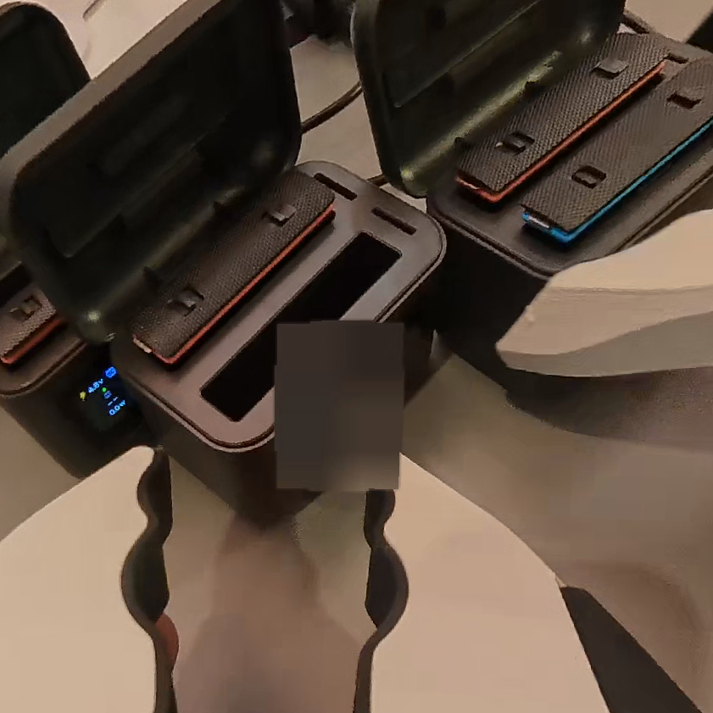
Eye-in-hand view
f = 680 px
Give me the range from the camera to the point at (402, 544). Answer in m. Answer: 0.098 m.
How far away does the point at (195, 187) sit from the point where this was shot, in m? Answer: 0.173 m.
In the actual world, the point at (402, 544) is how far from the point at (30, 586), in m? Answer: 0.052 m.
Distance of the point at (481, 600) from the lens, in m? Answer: 0.088 m.
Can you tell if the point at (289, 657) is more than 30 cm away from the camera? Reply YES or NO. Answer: NO.
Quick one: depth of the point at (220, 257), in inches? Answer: 6.4 in.
